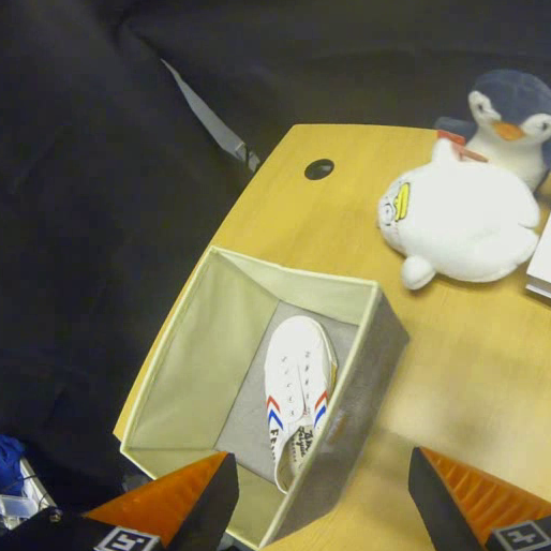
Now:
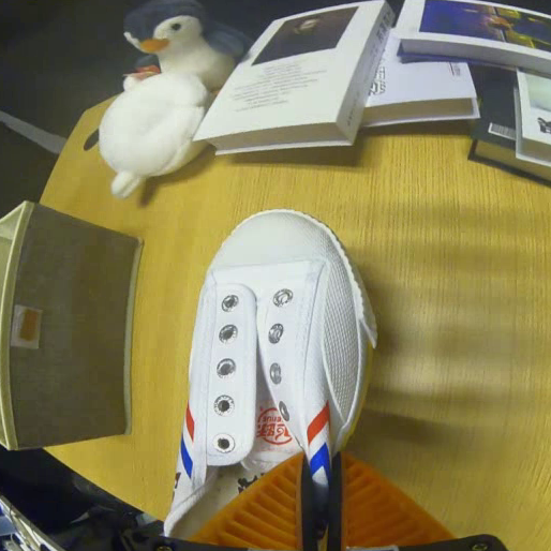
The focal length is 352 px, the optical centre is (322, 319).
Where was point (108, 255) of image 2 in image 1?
[392, 353]
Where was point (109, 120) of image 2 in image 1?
[432, 197]
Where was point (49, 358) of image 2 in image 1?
[323, 464]
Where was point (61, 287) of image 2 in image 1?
[361, 390]
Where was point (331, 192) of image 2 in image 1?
out of view
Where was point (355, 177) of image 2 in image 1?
out of view
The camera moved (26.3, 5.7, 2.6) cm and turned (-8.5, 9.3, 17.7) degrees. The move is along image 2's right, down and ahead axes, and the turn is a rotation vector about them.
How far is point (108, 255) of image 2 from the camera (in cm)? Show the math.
In image 1: (392, 353)
Lens distortion: too large to triangulate
Depth ≈ 34.9 cm
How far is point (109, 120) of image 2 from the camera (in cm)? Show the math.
In image 1: (432, 197)
Lens distortion: too large to triangulate
Depth ≈ 30.2 cm
